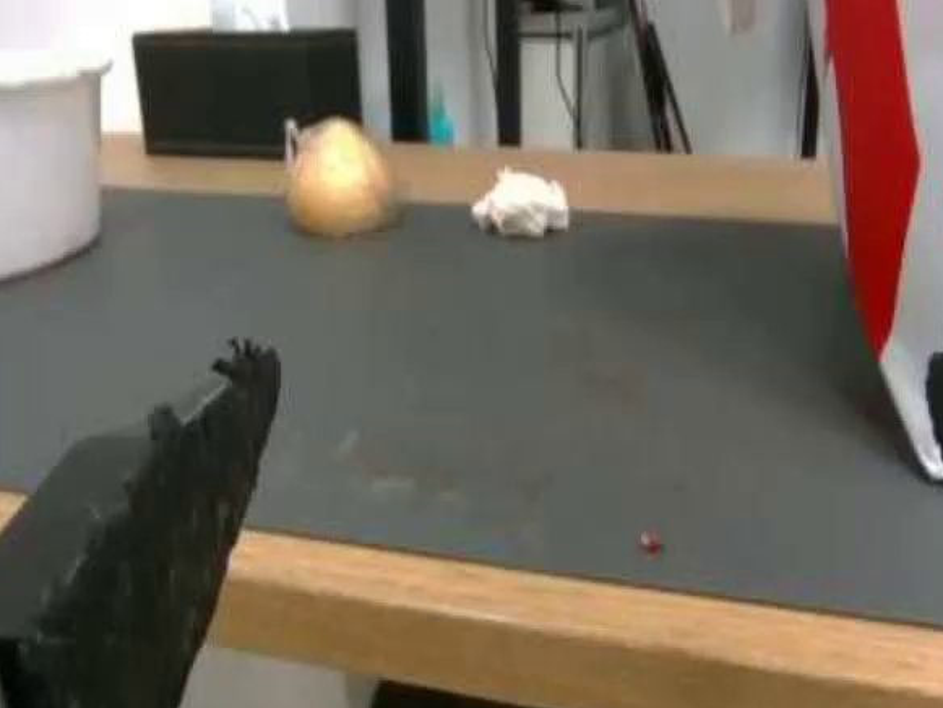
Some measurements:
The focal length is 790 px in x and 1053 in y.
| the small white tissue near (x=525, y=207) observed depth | 56.3 cm |
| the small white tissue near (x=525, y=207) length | 6.9 cm |
